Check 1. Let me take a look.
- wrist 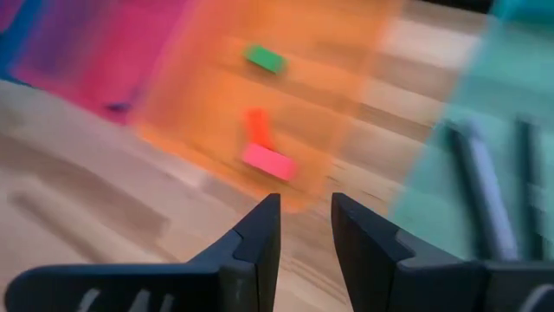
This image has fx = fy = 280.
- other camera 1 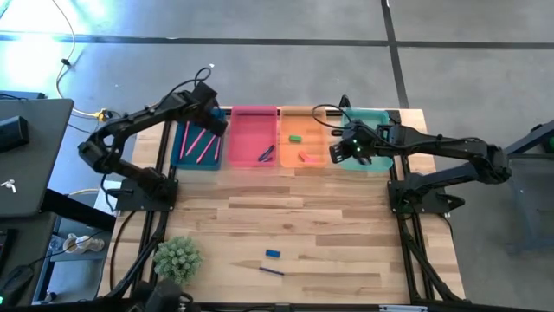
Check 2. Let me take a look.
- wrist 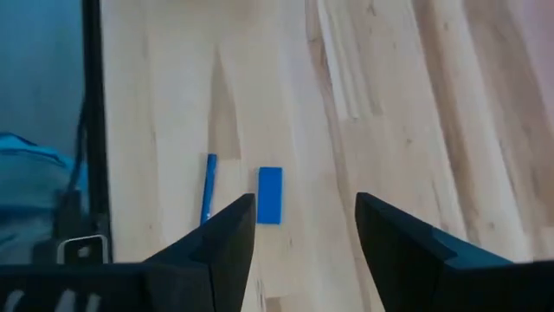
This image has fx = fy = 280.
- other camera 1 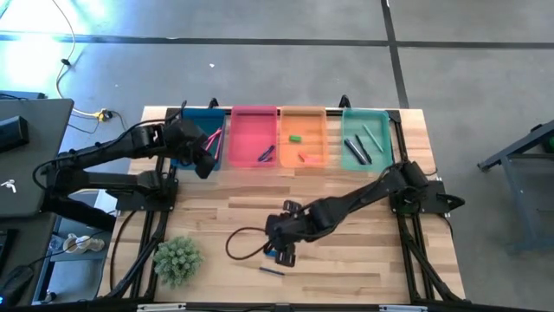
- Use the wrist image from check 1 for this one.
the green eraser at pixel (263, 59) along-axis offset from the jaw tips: 23.4 centimeters.
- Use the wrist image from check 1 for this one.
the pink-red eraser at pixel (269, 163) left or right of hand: Left.
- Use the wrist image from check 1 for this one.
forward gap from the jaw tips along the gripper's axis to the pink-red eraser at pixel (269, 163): 16.5 centimeters.
